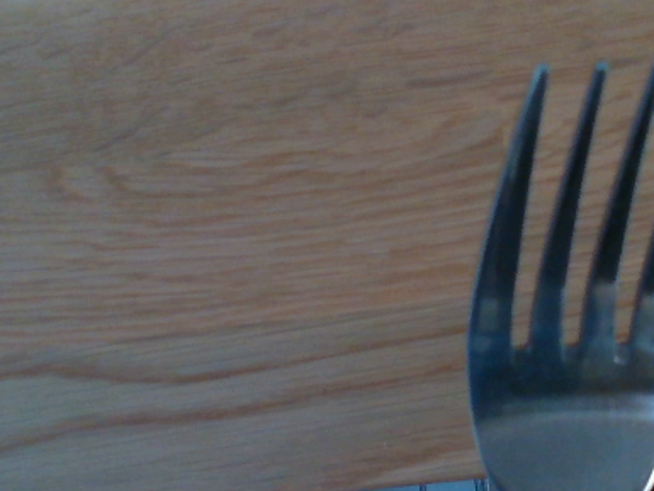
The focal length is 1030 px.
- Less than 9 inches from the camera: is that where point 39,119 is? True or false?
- false
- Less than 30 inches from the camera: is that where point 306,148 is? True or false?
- true
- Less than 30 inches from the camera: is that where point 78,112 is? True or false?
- true
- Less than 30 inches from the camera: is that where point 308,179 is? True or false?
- true
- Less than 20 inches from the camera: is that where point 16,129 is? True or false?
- true
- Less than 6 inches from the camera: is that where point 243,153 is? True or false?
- false
